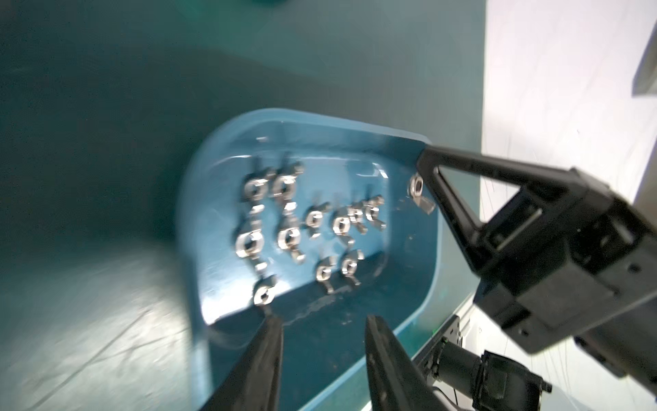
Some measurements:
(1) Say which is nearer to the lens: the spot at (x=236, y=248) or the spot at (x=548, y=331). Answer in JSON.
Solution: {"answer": "spot at (x=548, y=331)"}
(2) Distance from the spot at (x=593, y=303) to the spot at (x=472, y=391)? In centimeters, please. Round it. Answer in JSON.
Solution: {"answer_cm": 37}
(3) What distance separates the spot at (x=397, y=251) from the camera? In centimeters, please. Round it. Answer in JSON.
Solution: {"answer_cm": 28}
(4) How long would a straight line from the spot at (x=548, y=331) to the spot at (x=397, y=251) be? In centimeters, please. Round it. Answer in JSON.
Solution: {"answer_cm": 17}
